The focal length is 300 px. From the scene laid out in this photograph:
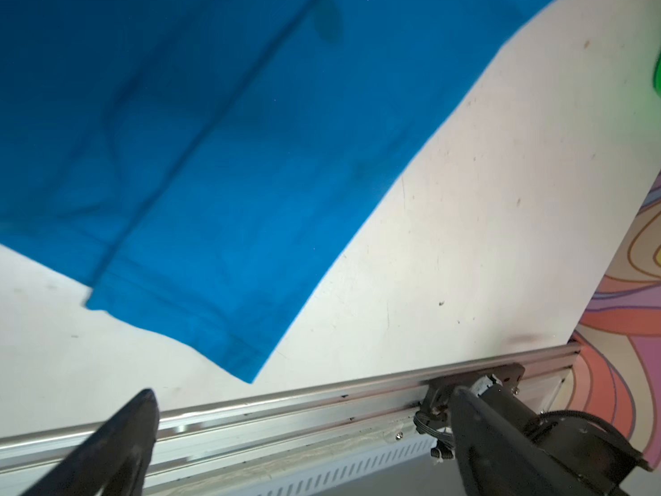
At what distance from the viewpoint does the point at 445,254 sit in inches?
11.50

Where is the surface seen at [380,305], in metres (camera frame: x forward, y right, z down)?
(0.272, 0.042, 0.046)

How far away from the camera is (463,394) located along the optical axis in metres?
0.091

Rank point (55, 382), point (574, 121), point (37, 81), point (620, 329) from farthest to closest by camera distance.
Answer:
point (620, 329)
point (574, 121)
point (55, 382)
point (37, 81)

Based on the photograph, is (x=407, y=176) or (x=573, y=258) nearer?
(x=407, y=176)

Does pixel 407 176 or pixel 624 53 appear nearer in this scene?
pixel 407 176

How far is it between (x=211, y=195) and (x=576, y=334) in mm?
699

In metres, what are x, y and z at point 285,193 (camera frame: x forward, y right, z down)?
(0.185, -0.029, -0.032)

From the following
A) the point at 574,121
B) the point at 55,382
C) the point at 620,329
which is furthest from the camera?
the point at 620,329

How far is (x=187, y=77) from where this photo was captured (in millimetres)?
135

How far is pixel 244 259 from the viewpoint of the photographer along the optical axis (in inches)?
7.38

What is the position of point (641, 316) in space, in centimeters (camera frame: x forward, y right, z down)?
(53.7, 49.6, 10.2)

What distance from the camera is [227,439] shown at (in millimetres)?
237

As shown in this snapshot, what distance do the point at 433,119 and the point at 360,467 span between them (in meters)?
0.340

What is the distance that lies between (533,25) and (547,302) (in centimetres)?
34.0

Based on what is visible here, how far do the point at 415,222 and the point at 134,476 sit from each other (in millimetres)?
227

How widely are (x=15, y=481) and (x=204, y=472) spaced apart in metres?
0.117

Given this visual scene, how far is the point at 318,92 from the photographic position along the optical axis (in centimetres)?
17.1

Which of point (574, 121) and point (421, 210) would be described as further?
point (574, 121)

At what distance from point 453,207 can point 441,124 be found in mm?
73

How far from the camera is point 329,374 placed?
0.272 meters

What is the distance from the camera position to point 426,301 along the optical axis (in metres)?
0.304

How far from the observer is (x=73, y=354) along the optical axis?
15.6 cm
